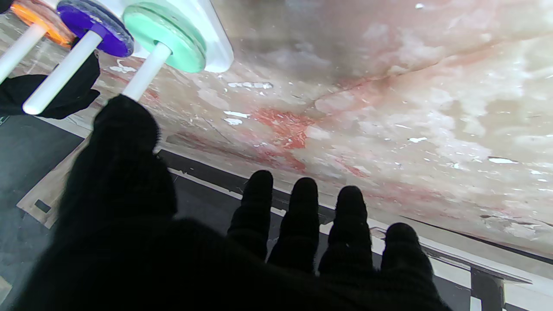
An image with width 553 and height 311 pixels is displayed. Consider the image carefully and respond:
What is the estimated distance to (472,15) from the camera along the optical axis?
103mm

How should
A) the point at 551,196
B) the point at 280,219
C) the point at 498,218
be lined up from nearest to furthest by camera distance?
the point at 551,196, the point at 498,218, the point at 280,219

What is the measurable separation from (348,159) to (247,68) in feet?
0.573

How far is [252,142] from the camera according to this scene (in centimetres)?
37.6

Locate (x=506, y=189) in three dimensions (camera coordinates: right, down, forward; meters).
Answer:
(0.228, 0.038, 0.233)

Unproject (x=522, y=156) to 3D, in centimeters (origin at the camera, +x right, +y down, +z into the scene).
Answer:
(18.8, 0.4, 17.9)

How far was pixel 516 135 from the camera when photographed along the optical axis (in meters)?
0.161

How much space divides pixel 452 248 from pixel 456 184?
0.880 ft

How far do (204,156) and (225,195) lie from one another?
12.6 centimetres

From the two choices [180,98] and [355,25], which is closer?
[355,25]

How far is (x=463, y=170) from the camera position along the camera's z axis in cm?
22.9

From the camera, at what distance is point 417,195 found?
33.2cm

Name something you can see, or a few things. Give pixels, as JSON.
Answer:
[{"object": "green ring", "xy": [168, 40]}]

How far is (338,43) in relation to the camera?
0.466 feet

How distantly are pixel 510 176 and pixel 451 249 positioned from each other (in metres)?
0.313

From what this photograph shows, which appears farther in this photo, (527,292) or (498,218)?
(527,292)

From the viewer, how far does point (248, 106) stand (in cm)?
26.3

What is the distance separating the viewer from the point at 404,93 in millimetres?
162
